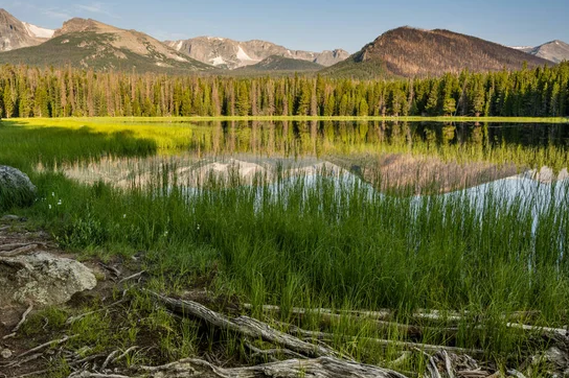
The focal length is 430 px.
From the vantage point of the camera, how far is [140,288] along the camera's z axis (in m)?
4.81

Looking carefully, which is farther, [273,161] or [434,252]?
[273,161]

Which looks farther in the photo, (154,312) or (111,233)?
(111,233)

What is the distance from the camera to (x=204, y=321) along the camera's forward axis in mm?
4137

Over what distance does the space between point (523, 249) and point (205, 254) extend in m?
4.80

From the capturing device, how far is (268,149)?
24215 millimetres

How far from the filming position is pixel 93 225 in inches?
271

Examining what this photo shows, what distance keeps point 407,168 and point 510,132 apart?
3688 centimetres

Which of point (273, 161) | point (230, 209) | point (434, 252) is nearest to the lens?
point (434, 252)

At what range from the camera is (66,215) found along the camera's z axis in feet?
27.1

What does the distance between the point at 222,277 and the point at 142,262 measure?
1.29m

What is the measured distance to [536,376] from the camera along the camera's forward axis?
3.42 meters

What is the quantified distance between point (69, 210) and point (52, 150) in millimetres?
12852

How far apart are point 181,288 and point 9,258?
6.24ft

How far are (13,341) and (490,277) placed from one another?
206 inches

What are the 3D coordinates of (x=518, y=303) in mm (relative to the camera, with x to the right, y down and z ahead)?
(2617, 1283, 4826)

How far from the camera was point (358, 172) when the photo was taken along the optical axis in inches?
553

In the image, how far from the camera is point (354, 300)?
16.7 ft

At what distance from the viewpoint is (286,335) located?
3.76 metres

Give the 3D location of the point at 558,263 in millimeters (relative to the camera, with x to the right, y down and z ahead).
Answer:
(4120, 1127, 6504)

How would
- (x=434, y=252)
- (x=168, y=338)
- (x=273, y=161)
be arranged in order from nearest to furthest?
1. (x=168, y=338)
2. (x=434, y=252)
3. (x=273, y=161)

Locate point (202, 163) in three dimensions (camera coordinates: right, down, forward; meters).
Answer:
(-3.46, -1.08, 17.87)

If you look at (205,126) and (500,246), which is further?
(205,126)
